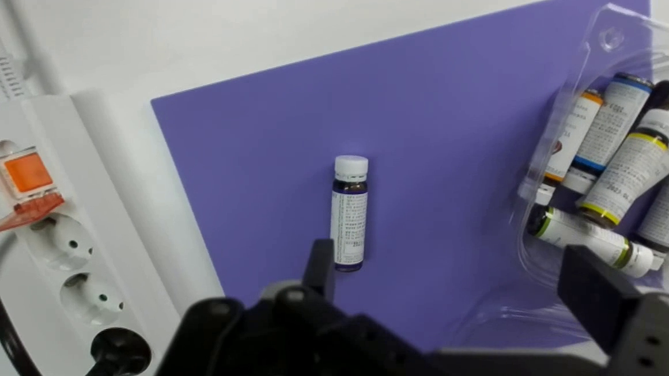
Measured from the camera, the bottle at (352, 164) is 11 in away.
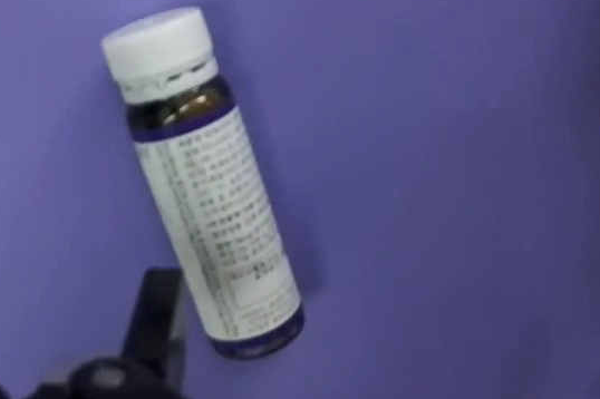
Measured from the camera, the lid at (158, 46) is 7 in away.
